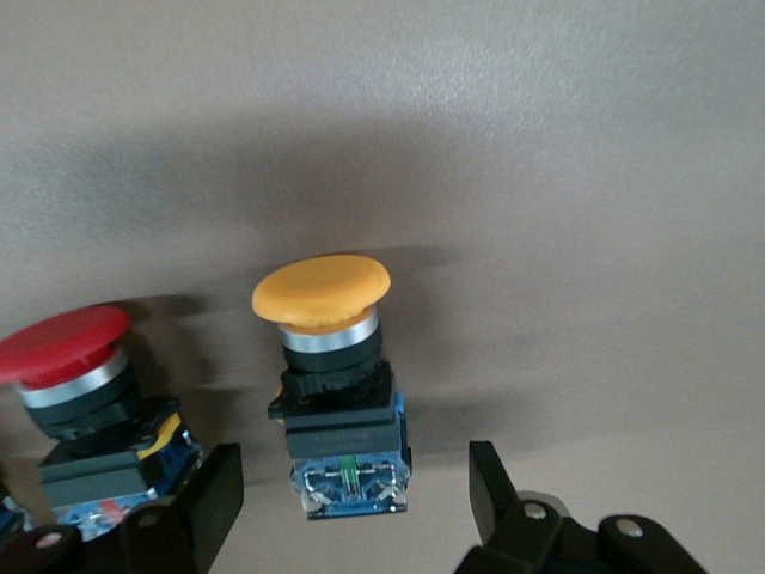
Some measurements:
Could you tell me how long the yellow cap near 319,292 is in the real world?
About 4.1 centimetres.
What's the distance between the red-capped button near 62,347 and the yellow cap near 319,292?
About 7.9 centimetres.
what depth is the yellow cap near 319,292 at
About 13.3 centimetres.
